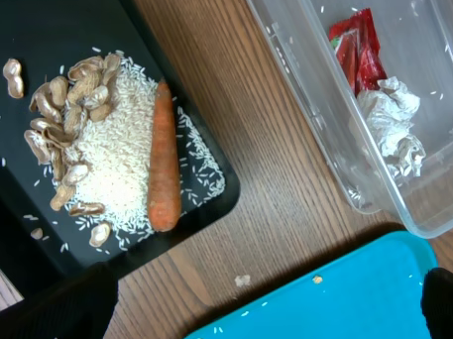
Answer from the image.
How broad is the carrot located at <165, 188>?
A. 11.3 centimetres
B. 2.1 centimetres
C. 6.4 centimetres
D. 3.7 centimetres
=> B
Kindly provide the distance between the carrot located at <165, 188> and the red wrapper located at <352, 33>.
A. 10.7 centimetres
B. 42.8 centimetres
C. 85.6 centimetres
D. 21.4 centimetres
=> D
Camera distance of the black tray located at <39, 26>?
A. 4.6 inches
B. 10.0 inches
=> B
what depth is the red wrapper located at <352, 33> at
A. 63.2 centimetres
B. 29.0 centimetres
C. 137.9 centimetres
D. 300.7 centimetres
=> B
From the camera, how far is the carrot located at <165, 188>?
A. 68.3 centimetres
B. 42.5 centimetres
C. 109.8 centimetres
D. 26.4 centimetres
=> D
